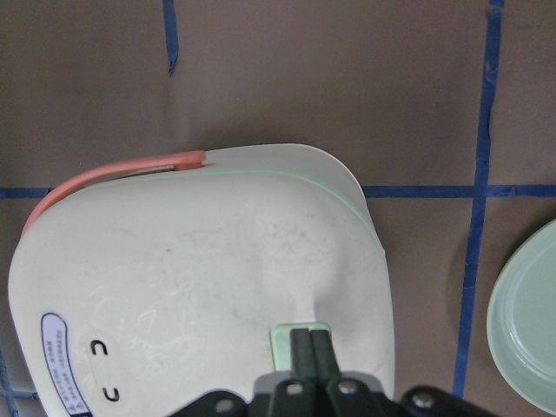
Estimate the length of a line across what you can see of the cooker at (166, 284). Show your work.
True size: about 17.6 cm
Edges: (8, 297), (387, 266)
Size in pixels = sqrt((387 - 8)^2 + (297 - 266)^2) = 380 px
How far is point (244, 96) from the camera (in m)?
0.324
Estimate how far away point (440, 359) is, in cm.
36.4
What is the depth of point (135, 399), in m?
0.188
